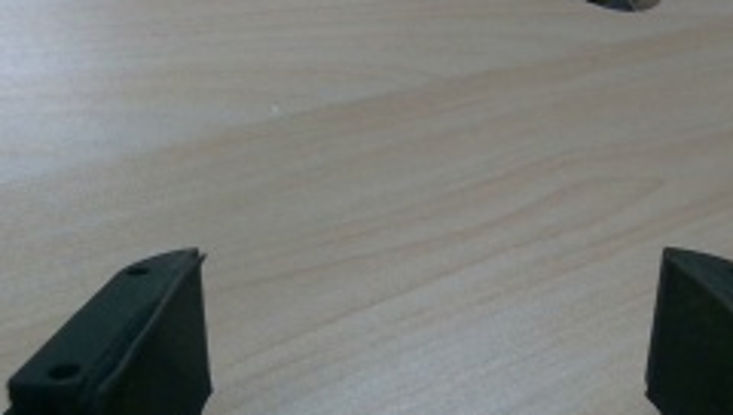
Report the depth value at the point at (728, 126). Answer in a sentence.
From the viewpoint of this photo, the point at (728, 126) is 20.9 cm away.
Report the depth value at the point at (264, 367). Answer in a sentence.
From the viewpoint of this photo, the point at (264, 367) is 13.2 cm away.
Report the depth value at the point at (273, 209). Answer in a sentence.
From the viewpoint of this photo, the point at (273, 209) is 15.6 cm away.
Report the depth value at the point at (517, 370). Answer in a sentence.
From the viewpoint of this photo, the point at (517, 370) is 14.3 cm away.
